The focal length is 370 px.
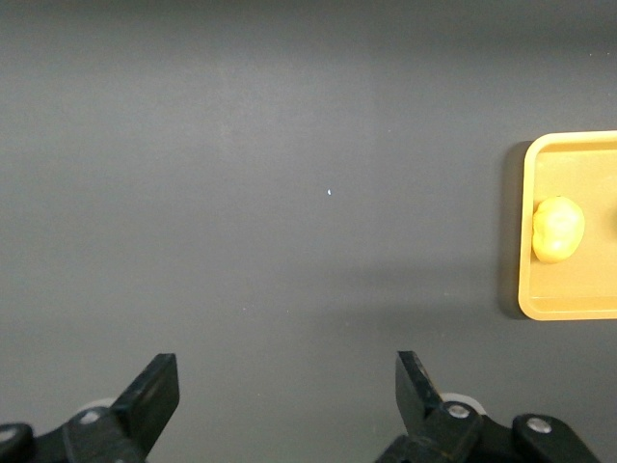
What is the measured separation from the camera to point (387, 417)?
1.951ft

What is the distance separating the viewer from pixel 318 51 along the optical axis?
516mm

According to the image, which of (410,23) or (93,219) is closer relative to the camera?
(410,23)

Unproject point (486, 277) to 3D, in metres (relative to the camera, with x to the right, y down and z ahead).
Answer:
(0.261, 0.062, 0.556)

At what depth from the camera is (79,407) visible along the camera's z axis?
609mm

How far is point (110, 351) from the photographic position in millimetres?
593

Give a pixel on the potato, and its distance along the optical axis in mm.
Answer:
[557,229], 493 mm

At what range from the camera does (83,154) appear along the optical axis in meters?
0.55

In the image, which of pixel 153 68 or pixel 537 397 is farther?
pixel 537 397

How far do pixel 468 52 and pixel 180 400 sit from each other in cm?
67.9

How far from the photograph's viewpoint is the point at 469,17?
50.4cm

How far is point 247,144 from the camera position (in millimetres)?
538

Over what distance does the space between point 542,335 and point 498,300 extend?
0.09 m

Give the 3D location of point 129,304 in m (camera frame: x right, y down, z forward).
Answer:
(-0.284, 0.107, 0.580)

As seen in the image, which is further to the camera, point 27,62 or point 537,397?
point 537,397

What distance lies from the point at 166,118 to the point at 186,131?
3.5 centimetres

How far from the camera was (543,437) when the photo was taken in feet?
0.30

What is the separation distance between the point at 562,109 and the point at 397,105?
0.23m
